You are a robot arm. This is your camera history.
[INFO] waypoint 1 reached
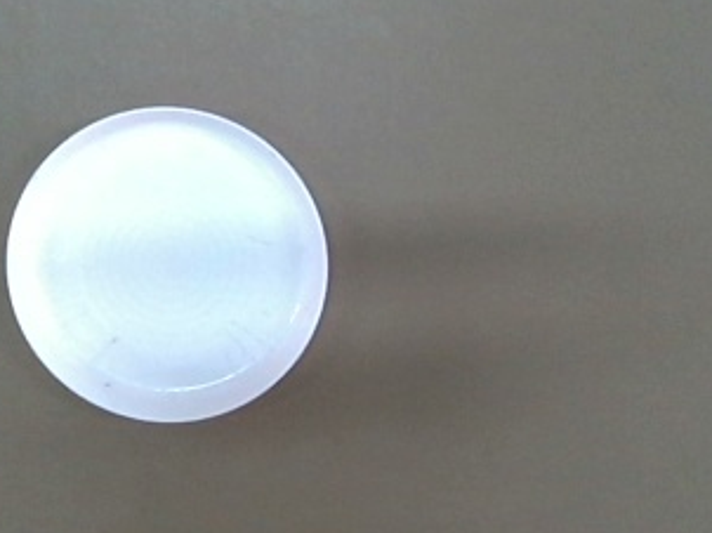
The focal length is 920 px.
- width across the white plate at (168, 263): 19 centimetres
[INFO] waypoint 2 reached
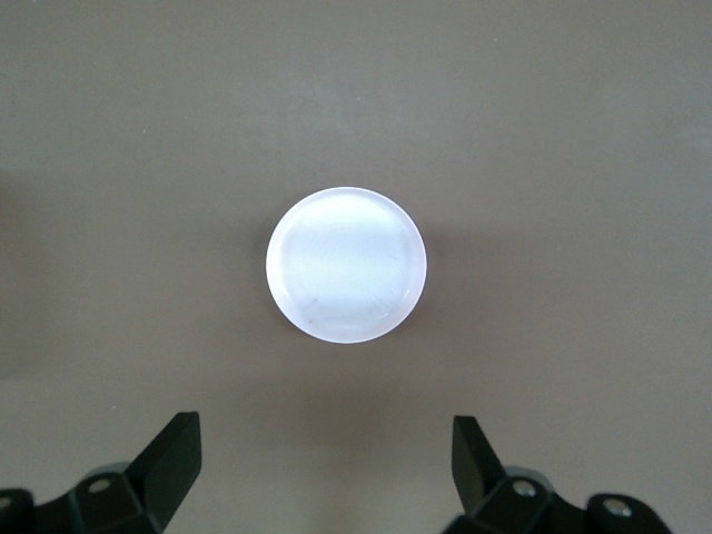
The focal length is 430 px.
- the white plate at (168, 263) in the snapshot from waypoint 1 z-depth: 54 centimetres
